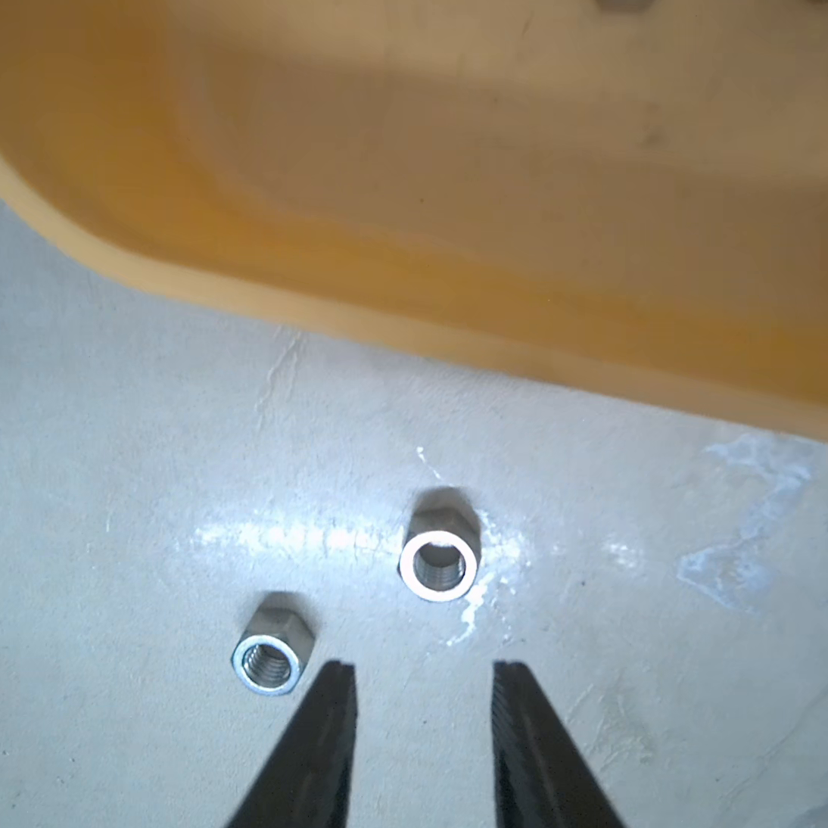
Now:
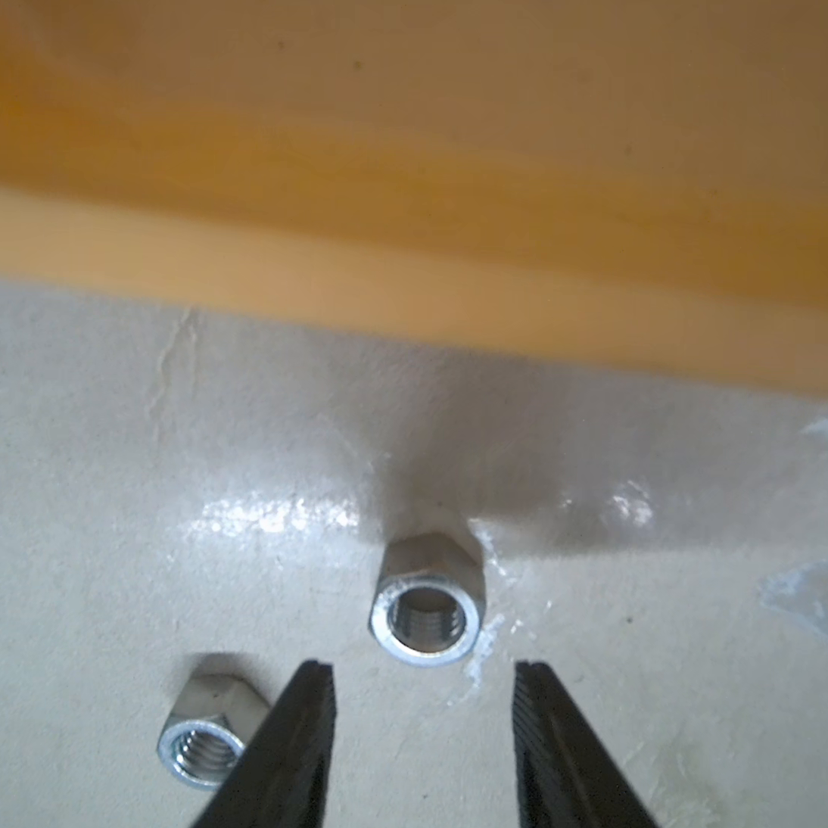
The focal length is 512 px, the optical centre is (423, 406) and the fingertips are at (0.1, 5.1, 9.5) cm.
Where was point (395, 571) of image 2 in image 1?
[417, 532]
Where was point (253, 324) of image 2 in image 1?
[337, 353]
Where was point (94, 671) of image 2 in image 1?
[184, 601]
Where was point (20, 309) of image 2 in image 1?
[180, 331]
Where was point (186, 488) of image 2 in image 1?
[275, 463]
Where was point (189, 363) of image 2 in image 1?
[289, 376]
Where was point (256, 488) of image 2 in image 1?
[325, 466]
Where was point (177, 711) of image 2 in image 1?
[250, 629]
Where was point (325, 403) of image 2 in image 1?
[379, 410]
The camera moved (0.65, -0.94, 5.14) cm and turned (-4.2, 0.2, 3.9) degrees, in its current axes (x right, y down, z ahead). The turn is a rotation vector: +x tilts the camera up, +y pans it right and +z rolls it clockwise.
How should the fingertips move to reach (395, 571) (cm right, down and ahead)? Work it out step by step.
In image 1: (417, 532)
Lens distortion: small
Without the rotation = (417, 532) rotated by (4.2, -0.2, -3.9) degrees = (423, 493)
Disparity in y = 493 − 571 = -78 px
Pixels from centre = 493 − 406 = 87 px
Depth = (focal length × move down − pixels from centre × move ahead) ÷ disparity = (512 × (-0.94) − 87 × 5.14) ÷ (-78) = (-481.28 − 447.18) ÷ (-78) = -928.46 ÷ (-78) = 11.9 cm
Right of the camera ≈ -0.6 cm
Down from the camera ≈ 3.6 cm
Offset = (right, down, depth) − fingertips = (-0.6, 3.6, 11.9) − (0.1, 5.1, 9.5) = (-0.7, -1.5, 2.4) cm
Would closing now pinch that exact spot? no
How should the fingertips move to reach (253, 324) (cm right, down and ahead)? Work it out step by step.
In image 1: (337, 353)
Lens distortion: small
Without the rotation = (337, 353) rotated by (4.2, -0.2, -3.9) degrees = (330, 321)
Disparity in x = 330 − 253 = 77 px
Pixels from centre = 330 − 423 = -93 px
Depth = (focal length × move right − pixels from centre × move ahead) ÷ disparity = (512 × 0.65 − (-93) × 5.14) ÷ 77 = (332.8 − (-478.02)) ÷ 77 = 810.82 ÷ 77 = 10.5 cm
Right of the camera = (x − centre x) × depth ÷ focal length = (253 − 423) × 10.5 ÷ 512 = -3.5 cm
Down from the camera = (y − centre y) × depth ÷ focal length = (324 − 406) × 10.5 ÷ 512 = -1.7 cm
Offset = (right, down, depth) − fingertips = (-3.5, -1.7, 10.5) − (0.1, 5.1, 9.5) = (-3.6, -6.8, 1.0) cm
Would closing now pinch that exact spot? no
